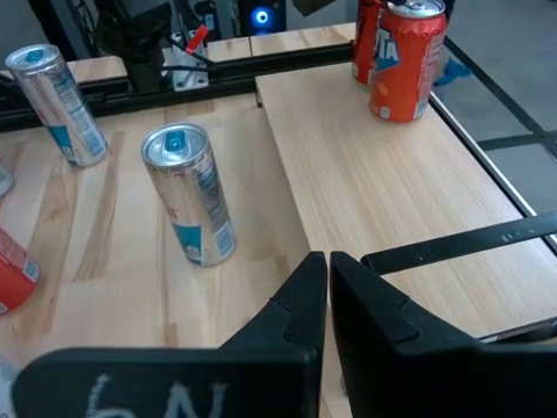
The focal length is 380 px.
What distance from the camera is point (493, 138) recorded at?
1.706 m

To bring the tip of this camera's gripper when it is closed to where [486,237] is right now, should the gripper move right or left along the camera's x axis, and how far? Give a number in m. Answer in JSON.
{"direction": "right", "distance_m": 0.073}

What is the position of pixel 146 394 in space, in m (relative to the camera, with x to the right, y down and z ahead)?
(-0.013, 0.018, 0.037)

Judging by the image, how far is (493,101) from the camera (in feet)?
6.229

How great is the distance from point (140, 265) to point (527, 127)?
1.957m

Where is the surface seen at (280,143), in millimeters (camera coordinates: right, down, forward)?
(3, -73, 422)

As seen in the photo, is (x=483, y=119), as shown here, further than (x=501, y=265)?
Yes

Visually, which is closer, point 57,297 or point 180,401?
point 180,401

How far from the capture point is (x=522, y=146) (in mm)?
1655

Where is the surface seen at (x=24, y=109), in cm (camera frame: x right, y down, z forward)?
(-36.9, -14.5, 56.3)

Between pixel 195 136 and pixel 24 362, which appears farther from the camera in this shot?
pixel 24 362

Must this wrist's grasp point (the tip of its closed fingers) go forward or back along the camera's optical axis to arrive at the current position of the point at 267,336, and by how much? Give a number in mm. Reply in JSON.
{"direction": "back", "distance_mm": 48}

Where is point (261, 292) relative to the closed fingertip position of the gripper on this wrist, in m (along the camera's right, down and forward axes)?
(-0.031, 0.059, 0.243)

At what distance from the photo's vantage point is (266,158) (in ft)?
1.549

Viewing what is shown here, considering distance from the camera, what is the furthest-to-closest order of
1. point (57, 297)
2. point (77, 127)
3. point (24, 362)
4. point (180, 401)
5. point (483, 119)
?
point (483, 119), point (77, 127), point (57, 297), point (24, 362), point (180, 401)

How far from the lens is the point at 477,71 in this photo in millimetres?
2095

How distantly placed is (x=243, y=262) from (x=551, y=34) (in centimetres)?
291.6

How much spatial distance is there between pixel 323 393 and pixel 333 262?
23.4 centimetres

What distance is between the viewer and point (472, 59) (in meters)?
2.182

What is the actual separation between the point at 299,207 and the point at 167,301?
15.0 centimetres

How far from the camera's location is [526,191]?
147.7cm

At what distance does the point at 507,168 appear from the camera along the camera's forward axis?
156.8 cm

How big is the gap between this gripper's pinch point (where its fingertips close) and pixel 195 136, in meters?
0.216

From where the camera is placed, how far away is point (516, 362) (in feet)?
0.112

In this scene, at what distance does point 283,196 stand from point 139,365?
0.393 m

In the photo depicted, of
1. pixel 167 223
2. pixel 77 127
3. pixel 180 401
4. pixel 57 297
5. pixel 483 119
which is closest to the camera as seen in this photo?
pixel 180 401

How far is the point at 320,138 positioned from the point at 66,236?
0.294 metres
